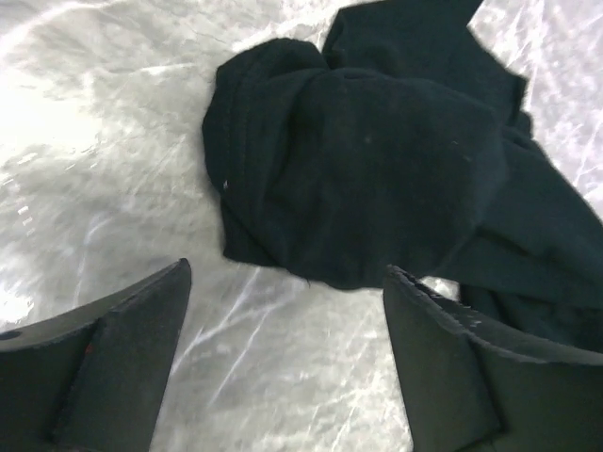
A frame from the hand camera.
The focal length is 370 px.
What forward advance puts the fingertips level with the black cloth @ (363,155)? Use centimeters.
5.1 centimeters in the pointing direction.

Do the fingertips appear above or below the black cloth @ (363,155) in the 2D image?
The fingertips appear below the black cloth @ (363,155) in the 2D image.

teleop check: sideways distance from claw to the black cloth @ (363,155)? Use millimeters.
34 millimeters right or so.

